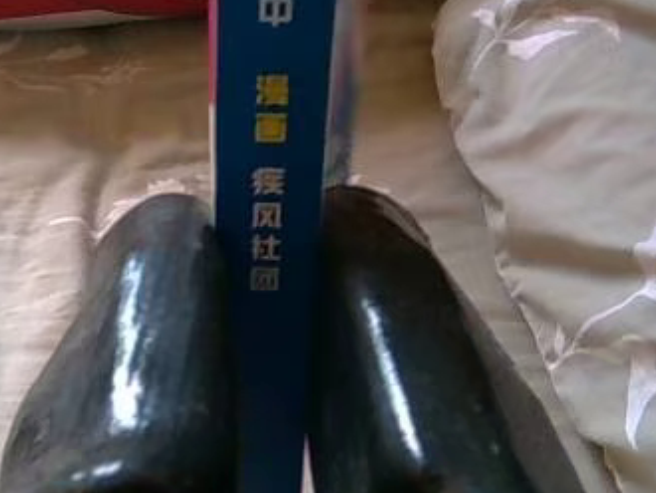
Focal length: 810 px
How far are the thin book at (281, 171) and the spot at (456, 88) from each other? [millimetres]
503mm.
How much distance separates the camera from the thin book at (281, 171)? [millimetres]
75mm.
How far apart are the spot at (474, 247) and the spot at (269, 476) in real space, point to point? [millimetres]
439mm.
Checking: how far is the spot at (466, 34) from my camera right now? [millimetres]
555mm.
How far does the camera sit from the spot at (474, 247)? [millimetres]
521mm.
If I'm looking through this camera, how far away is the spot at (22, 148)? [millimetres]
572mm.
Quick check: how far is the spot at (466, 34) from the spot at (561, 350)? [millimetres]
231mm.
